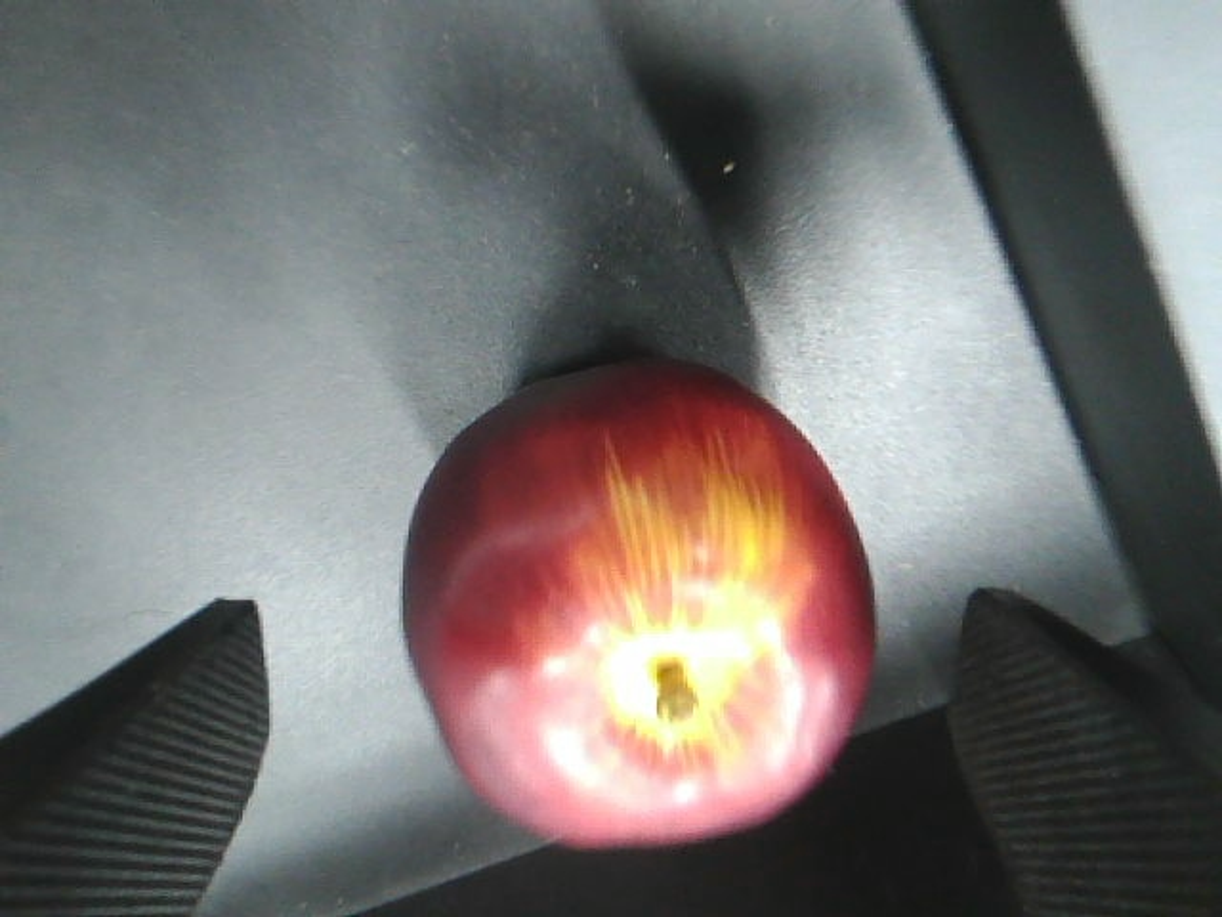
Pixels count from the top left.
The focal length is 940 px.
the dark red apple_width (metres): 0.065
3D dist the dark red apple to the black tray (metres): 0.098
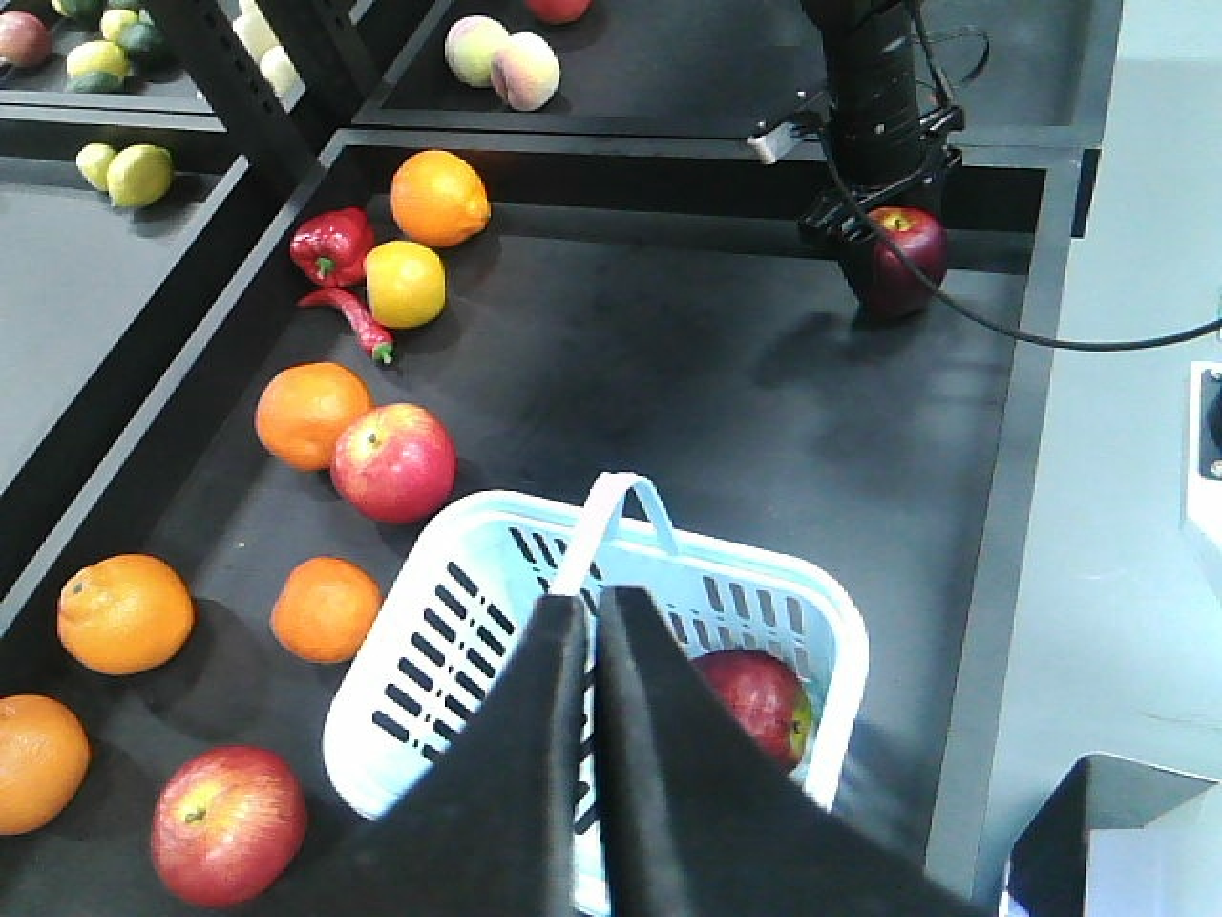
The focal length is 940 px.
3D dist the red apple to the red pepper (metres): 0.316
